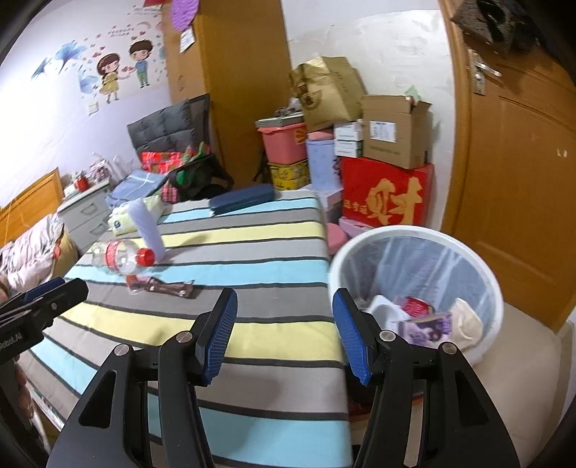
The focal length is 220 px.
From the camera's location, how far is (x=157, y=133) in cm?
79.3

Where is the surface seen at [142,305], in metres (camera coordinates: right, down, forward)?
(-0.190, 0.091, 0.247)

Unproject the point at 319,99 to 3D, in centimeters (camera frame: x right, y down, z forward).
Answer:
(14.7, -56.3, 75.8)

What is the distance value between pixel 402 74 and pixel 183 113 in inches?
35.85

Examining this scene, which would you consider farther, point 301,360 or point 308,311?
point 308,311

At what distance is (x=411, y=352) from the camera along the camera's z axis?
0.061m

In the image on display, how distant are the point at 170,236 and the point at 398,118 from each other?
76.4cm

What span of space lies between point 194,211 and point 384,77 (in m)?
0.914

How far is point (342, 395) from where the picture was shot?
0.469 feet

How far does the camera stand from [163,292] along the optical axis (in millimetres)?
264

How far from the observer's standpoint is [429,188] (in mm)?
716

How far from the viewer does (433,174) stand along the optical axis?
0.736 metres

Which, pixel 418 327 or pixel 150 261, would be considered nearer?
pixel 418 327

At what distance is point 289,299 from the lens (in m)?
0.238

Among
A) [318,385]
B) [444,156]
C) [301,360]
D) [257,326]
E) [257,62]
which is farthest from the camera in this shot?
[257,62]

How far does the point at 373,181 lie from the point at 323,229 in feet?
1.968

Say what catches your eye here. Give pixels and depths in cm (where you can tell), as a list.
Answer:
- wrapper (169, 288): 26.3 cm
- wooden door (518, 173)
- white trash bin (414, 288): 32.0 cm

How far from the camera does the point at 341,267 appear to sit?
0.261 meters
